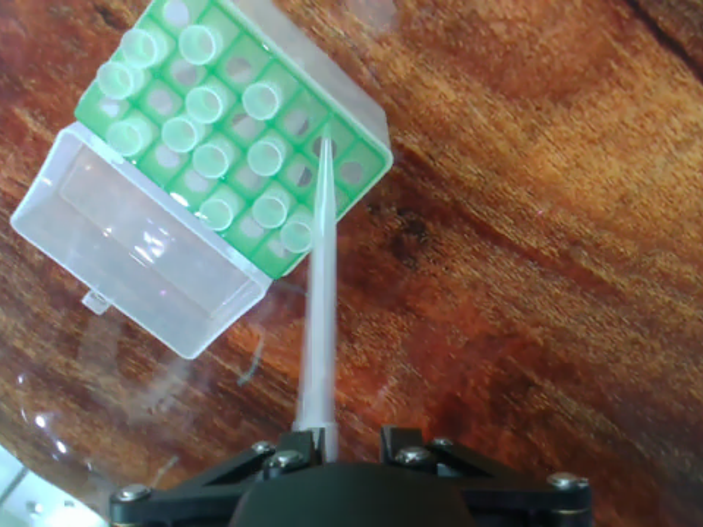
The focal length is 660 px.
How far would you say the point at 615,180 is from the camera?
431mm

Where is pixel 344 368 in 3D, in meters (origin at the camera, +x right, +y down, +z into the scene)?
(-0.005, 0.079, 0.498)

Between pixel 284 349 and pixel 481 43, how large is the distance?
9.99 inches

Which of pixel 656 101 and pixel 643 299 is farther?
pixel 643 299

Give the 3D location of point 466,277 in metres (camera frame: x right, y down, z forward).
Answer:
(0.081, 0.010, 0.463)

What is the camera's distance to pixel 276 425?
1.711ft

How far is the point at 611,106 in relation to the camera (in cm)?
41.3

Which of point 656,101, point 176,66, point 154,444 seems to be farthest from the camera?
point 154,444

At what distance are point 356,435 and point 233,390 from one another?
10.2 centimetres

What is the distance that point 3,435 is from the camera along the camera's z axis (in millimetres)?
538

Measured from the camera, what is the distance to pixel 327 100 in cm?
29.1

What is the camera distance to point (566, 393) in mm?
495

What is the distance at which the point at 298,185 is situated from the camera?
0.306m

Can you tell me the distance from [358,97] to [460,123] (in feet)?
0.227

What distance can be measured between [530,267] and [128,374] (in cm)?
31.1

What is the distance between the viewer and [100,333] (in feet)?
1.632

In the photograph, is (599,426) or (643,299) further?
(599,426)

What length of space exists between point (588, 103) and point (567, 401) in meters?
0.222

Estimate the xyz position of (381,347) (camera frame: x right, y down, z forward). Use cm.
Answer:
(2.2, 6.2, 48.9)

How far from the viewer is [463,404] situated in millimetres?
504

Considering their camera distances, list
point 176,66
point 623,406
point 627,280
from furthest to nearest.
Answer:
point 623,406, point 627,280, point 176,66

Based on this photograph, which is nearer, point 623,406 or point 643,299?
point 643,299
